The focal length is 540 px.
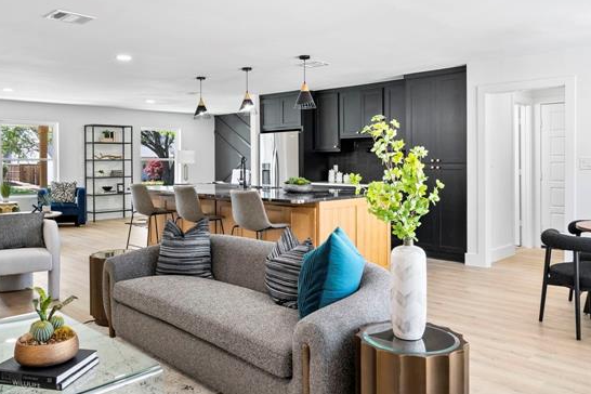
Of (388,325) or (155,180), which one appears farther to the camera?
(155,180)

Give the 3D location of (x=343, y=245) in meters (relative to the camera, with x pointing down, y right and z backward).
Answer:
(0.23, 0.23, -2.74)

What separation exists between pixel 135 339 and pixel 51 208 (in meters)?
7.15

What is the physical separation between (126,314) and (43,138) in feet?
25.6

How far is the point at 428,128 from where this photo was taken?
22.9 feet

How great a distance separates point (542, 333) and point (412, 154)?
251cm

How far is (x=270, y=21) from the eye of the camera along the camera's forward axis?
4333mm

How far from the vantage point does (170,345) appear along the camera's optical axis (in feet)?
10.4

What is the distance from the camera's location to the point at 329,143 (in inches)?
343

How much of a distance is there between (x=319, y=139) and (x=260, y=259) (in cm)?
554

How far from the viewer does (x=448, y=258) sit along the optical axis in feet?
22.7

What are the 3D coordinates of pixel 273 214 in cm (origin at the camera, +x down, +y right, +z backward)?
(17, -23, -552)

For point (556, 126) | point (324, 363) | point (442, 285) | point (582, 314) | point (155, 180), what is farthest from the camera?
point (155, 180)

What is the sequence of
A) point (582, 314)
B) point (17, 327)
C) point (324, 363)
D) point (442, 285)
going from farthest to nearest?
1. point (442, 285)
2. point (582, 314)
3. point (17, 327)
4. point (324, 363)

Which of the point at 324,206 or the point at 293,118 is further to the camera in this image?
the point at 293,118

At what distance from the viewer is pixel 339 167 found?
8.91 metres

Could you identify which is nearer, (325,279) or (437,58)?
(325,279)

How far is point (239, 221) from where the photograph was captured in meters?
5.25

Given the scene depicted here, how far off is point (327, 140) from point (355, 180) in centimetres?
636

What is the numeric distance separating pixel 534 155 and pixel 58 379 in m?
7.18

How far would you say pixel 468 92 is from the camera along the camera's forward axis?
6404 millimetres

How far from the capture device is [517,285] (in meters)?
5.55

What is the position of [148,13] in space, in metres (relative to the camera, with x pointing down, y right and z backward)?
(-1.41, -1.13, -4.02)
